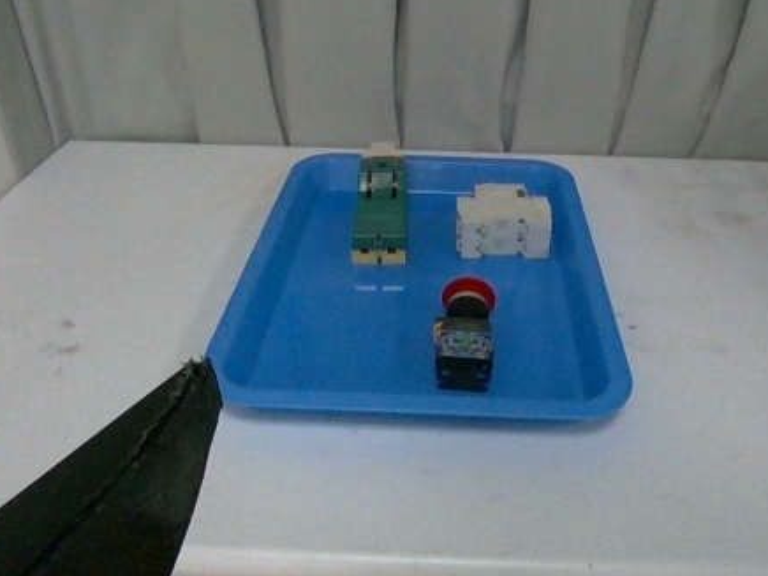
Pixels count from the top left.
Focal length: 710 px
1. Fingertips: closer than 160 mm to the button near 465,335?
no
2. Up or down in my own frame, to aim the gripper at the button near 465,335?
down
